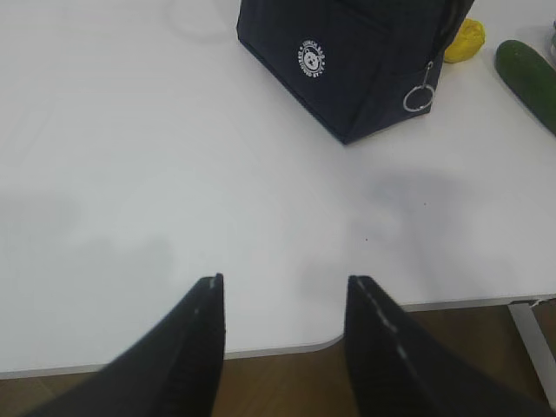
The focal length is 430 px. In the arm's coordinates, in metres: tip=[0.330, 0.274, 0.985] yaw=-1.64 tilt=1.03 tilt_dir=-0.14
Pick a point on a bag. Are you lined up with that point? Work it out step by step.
Bag: pixel (360, 61)
Where the gripper would land if lowered vertically: below the image
Error right in the image ≈ 0.074 m
Error up in the image ≈ 0.256 m
Image right, in the arm's axes = (cos(yaw), sin(yaw)) = (cos(-1.64), sin(-1.64)) = (-0.069, -0.998)
Image up, in the arm's axes = (-sin(yaw), cos(yaw)) = (0.998, -0.069)
Move = error right × image right + error up × image up = 0.074 × (-0.069, -0.998) + 0.256 × (0.998, -0.069) = (0.250, -0.092) m
New position = tip + move = (0.330, 0.274) + (0.250, -0.092) = (0.580, 0.182) m
Distance to move = √(0.250² + (-0.092)²) = 0.266 m
Lined up (within 0.02 m)? 0.266 ≥ 0.02, so no
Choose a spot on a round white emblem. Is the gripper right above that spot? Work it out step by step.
Round white emblem: pixel (309, 54)
Where the gripper would land if lowered vertically: below the image
Error right in the image ≈ 0.038 m
Error up in the image ≈ 0.292 m
Image right, in the arm's axes = (cos(yaw), sin(yaw)) = (cos(-1.64), sin(-1.64)) = (-0.069, -0.998)
Image up, in the arm's axes = (-sin(yaw), cos(yaw)) = (0.998, -0.069)
Move = error right × image right + error up × image up = 0.038 × (-0.069, -0.998) + 0.292 × (0.998, -0.069) = (0.289, -0.058) m
New position = tip + move = (0.330, 0.274) + (0.289, -0.058) = (0.619, 0.216) m
Distance to move = √(0.289² + (-0.058)²) = 0.295 m
Lined up (within 0.02 m)? 0.295 ≥ 0.02, so no
